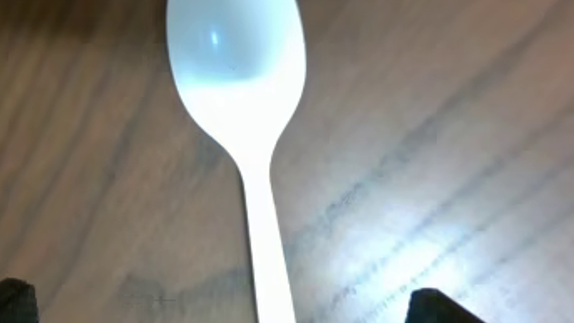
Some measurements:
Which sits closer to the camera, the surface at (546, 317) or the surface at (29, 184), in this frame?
the surface at (29, 184)
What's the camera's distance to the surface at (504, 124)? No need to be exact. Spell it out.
one hundred sixty-three millimetres
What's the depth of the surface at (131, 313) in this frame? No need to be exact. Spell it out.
one hundred seventy-four millimetres
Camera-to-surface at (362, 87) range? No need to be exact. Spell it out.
one hundred fifty-six millimetres
